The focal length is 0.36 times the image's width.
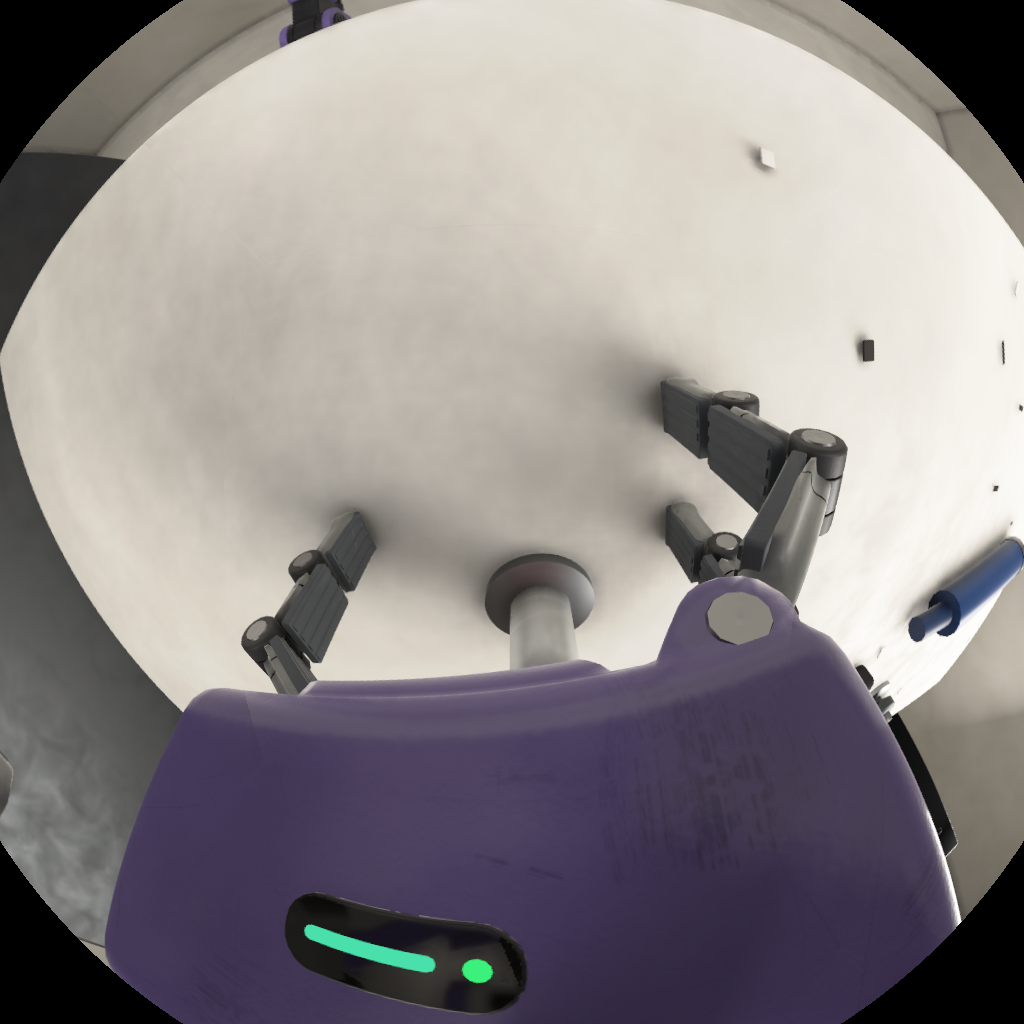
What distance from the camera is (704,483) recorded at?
143 millimetres

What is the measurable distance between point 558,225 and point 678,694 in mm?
131

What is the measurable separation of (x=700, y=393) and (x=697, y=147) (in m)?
0.10

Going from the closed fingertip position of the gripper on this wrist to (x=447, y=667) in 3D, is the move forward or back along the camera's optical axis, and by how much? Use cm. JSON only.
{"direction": "forward", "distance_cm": 5.7}

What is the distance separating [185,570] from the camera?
0.17 meters

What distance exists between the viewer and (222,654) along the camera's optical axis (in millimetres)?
219

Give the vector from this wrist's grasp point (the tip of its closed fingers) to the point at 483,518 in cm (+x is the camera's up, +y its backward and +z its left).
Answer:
(-0.8, -0.5, 1.1)

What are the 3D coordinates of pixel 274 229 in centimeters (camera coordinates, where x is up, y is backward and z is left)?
(10.8, -8.9, 9.1)

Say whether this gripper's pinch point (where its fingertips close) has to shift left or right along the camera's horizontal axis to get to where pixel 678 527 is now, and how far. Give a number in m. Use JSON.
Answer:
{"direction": "right", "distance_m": 0.067}

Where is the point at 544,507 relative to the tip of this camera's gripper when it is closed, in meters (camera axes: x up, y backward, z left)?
(-0.003, -0.003, -0.014)

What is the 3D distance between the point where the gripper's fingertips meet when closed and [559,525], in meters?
0.02

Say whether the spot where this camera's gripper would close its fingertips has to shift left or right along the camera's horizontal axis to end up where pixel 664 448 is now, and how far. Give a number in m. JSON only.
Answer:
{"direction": "right", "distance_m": 0.061}

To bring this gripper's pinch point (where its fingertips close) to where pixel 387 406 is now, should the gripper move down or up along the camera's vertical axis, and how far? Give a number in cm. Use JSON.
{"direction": "up", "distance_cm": 3.5}

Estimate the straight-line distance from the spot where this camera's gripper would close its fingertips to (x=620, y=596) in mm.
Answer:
77

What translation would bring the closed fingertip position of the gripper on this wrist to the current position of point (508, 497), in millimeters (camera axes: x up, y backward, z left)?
(1, -1, 1)

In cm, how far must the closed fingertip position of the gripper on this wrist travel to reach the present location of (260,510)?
12.3

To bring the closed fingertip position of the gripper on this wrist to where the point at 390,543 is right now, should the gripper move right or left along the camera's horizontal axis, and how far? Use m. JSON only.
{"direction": "left", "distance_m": 0.054}

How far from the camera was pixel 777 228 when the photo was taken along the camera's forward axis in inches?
3.40

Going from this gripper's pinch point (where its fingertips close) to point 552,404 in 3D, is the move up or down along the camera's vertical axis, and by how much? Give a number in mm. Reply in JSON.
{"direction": "up", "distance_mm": 34}

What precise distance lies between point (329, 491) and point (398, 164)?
135 millimetres
